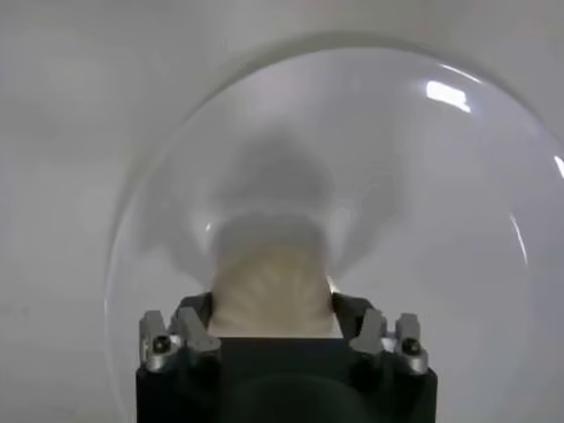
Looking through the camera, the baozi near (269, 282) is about 9 in away.
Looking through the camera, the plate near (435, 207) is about 10 in away.
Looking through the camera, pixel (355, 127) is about 10 in away.
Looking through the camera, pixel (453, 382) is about 10 in away.
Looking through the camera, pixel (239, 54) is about 10 in away.
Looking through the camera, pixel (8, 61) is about 9 in away.
